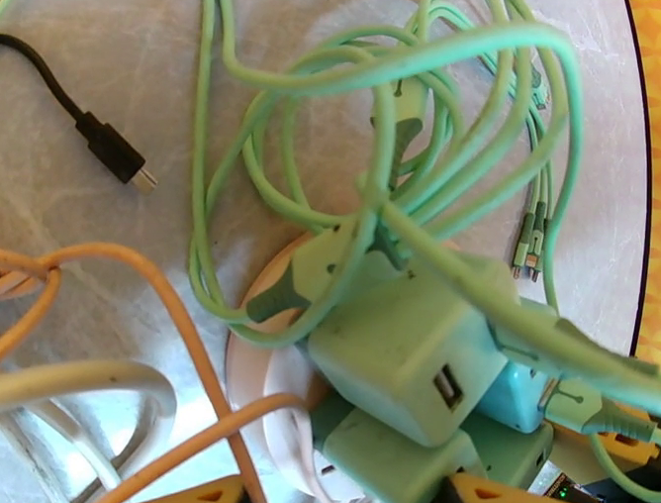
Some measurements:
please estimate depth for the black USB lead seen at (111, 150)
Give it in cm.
The black USB lead seen at (111, 150) sits about 9.5 cm away.

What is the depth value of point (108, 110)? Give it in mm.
The depth is 98 mm.

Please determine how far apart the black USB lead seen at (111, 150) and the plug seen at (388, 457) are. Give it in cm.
About 10.3 cm.

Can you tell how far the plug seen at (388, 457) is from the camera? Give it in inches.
Depth: 3.4 in.

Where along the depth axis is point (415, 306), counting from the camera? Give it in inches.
Depth: 3.3 in.

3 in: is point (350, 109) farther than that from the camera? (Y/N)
Y

